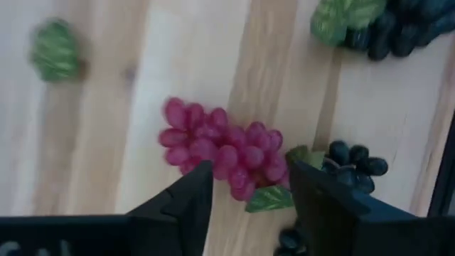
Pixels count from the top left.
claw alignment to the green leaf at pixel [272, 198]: right: 2 centimetres, down: 6 centimetres
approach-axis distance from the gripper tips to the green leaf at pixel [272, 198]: 6 centimetres
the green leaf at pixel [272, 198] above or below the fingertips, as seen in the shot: below
